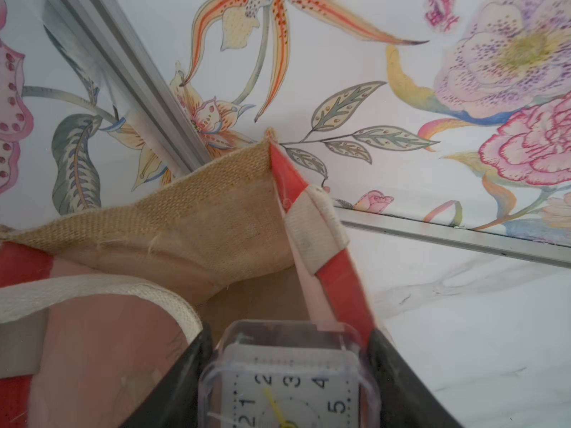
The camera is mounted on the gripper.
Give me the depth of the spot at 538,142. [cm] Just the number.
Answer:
21.3
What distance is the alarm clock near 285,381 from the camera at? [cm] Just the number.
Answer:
7.3
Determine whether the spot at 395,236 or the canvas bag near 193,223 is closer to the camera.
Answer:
canvas bag near 193,223
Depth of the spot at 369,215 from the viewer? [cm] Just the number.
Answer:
37.6
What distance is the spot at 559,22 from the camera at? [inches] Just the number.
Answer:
5.8
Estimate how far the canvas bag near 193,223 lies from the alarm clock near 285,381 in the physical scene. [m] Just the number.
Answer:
0.135
